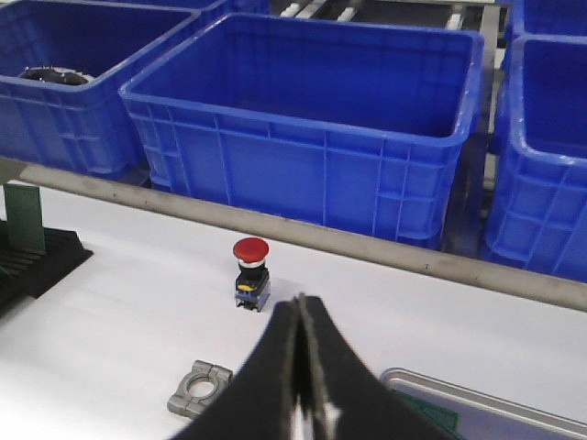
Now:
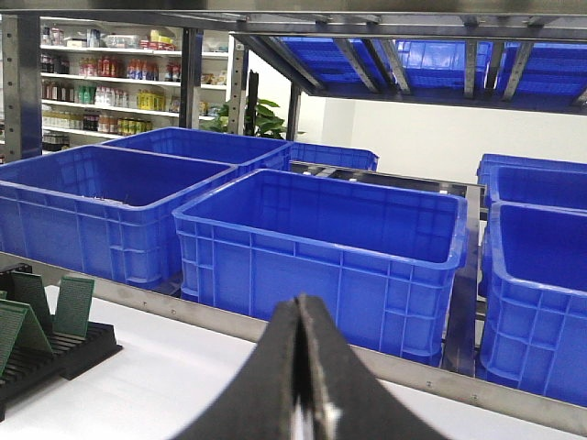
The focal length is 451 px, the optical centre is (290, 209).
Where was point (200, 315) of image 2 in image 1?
[176, 206]
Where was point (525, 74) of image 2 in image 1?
out of view
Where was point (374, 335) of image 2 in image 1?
[366, 220]
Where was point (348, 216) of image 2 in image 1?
[338, 68]
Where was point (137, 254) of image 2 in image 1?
[92, 142]
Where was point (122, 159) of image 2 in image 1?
[64, 13]
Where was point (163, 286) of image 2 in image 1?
[132, 175]
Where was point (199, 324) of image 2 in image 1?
[176, 214]
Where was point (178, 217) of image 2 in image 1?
[126, 98]
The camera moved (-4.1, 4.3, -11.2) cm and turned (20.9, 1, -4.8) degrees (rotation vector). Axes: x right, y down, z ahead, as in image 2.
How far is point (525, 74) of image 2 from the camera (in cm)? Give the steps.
In image 1: out of view, so can't triangulate
Estimated depth: about 185.1 cm
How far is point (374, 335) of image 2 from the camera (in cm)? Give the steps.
In image 1: (366, 220)
Lens distortion: small
Corrected for the turn = (366, 220) rotated by (-20.9, -1, 4.8) degrees = (355, 400)
Shift in y = 400 - 335 = 65 px
Pixels from centre = 400 - 209 = 191 px
Depth = (focal length * move down - pixels from centre * move ahead) / shift = (451 * 4.3 - 191 * (-11.2)) / 65 = (1939.3 - (-2139.2)) / 65 = 4078.5 / 65 = 62.7 cm
